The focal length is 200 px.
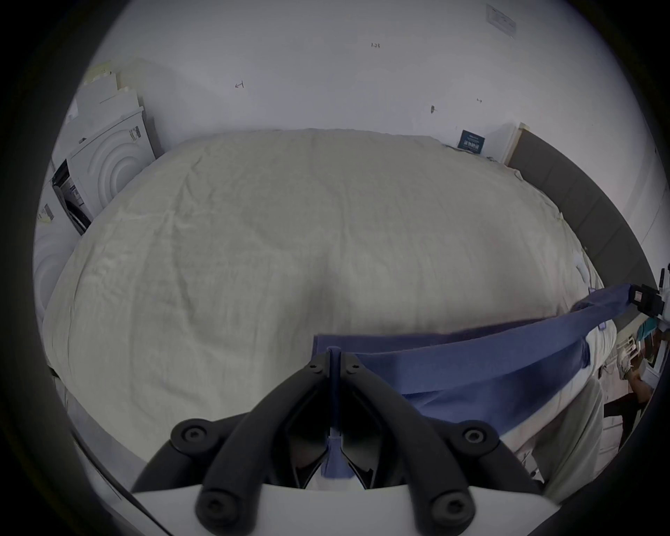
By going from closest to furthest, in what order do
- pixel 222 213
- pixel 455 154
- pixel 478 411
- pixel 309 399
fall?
1. pixel 309 399
2. pixel 478 411
3. pixel 222 213
4. pixel 455 154

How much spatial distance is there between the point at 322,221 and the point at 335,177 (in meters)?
0.169

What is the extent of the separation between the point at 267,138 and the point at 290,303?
0.739 meters

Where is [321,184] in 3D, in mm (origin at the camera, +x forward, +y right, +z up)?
(414, -32, 188)

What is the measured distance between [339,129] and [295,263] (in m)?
0.792

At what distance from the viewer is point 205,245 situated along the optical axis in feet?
0.972

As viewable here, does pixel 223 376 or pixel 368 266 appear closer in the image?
pixel 223 376

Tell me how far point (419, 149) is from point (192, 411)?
0.970 metres

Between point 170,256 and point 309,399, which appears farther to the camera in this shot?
point 170,256

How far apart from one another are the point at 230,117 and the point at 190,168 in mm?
520

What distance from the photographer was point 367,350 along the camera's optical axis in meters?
0.209

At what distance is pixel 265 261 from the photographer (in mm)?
285

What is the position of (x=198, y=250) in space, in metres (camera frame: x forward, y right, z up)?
(0.290, -0.239, 0.032)

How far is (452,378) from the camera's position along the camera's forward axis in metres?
0.134

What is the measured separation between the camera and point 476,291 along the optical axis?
276mm

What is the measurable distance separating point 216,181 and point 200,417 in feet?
1.668

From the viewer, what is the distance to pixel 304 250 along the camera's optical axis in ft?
0.988

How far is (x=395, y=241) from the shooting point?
0.324 meters

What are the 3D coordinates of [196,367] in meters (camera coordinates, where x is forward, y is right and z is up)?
(0.184, -0.171, -0.121)

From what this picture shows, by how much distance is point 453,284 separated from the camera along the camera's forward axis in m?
0.282

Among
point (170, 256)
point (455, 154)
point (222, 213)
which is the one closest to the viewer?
point (170, 256)

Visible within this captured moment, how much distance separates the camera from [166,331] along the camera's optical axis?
7.98 inches
